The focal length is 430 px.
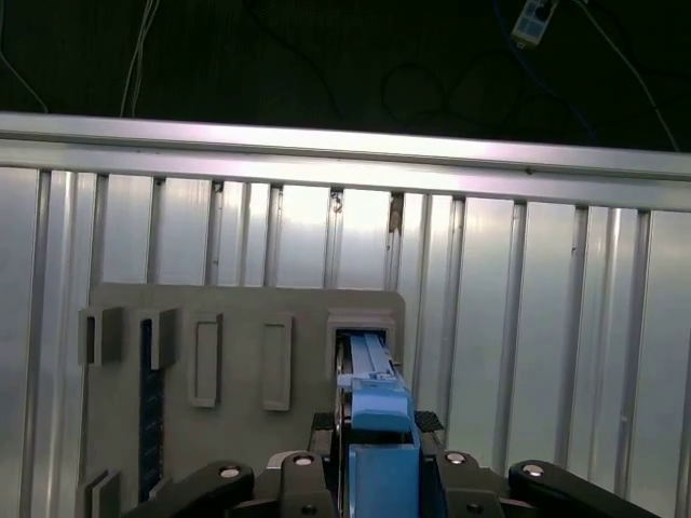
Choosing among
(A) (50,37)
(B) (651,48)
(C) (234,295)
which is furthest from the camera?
(A) (50,37)

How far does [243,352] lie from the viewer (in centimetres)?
27.6

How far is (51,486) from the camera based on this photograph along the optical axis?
0.290 metres

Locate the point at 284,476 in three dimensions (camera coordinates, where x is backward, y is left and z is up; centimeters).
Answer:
(-10.2, 1.4, -5.1)

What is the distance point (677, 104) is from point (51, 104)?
1662mm

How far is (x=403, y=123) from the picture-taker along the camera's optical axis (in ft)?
3.631

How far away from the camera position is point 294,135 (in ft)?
0.924

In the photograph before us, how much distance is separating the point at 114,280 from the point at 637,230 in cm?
34.9

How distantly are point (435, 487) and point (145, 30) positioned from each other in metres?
1.366

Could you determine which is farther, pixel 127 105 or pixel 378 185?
pixel 127 105

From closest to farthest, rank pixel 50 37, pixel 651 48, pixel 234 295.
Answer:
pixel 234 295 < pixel 651 48 < pixel 50 37

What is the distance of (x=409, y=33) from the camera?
1102mm

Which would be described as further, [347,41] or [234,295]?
[347,41]

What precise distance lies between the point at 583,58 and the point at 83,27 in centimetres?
133.7

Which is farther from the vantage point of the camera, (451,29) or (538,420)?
(451,29)

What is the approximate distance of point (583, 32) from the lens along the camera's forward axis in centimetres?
108.3

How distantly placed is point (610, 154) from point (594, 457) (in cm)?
19.8

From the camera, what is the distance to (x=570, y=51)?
1084 millimetres

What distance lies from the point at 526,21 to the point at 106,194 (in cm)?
116.8

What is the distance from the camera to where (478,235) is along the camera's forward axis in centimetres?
28.0

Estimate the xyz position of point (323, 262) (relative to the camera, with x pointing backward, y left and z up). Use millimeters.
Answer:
(-283, 13, 2)

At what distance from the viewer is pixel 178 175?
0.941ft

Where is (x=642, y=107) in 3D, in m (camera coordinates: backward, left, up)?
(-1.081, -0.765, 0.404)
